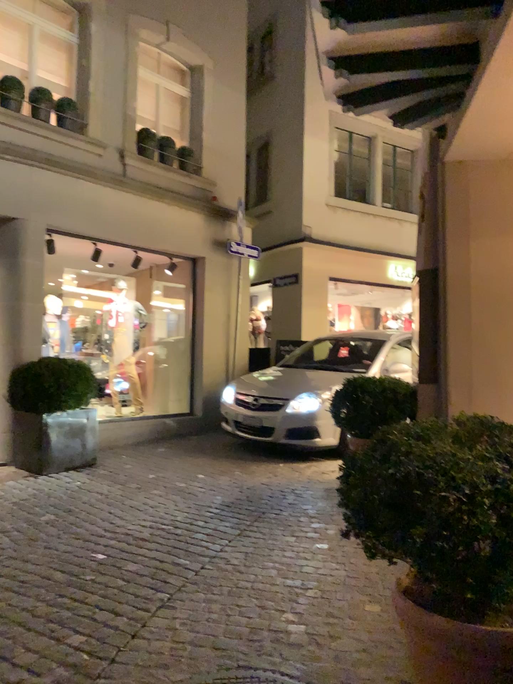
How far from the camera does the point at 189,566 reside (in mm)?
3268

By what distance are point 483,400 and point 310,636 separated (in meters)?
2.68

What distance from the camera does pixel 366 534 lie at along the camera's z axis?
1.91 metres

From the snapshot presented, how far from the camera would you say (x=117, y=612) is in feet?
8.91

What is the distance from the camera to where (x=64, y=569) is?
320 cm

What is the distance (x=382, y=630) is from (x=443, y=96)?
3.13m

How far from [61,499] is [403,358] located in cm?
309

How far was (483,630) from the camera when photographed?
1.66 metres

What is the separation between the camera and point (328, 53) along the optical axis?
3361 mm

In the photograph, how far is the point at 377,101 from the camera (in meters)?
3.89

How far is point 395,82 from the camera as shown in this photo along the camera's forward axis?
140 inches

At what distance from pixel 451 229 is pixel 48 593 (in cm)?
391

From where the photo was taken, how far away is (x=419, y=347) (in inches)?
185

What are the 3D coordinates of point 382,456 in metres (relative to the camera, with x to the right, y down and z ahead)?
(0.47, 0.45, 2.08)

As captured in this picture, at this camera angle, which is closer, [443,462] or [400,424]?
[443,462]

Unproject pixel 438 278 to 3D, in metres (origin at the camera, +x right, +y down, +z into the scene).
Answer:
(1.51, -0.47, 4.67)

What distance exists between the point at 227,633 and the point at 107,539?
1422 mm

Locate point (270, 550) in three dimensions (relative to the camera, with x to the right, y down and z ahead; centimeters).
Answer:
(9, 134, 352)

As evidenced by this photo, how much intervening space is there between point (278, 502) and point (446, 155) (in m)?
3.09
